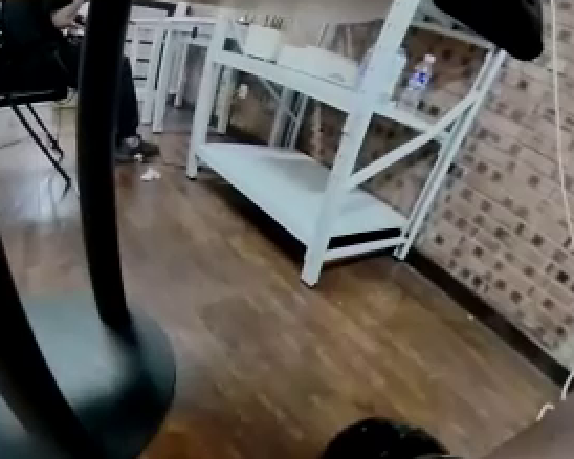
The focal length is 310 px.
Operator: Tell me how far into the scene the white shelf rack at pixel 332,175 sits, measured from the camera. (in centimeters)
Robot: 92.4 cm
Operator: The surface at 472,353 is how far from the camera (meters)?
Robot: 0.907 m
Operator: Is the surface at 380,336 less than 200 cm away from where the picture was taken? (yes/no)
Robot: Yes
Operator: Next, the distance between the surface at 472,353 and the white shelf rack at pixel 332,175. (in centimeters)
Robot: 76.5 cm
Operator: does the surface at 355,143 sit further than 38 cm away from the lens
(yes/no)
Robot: Yes
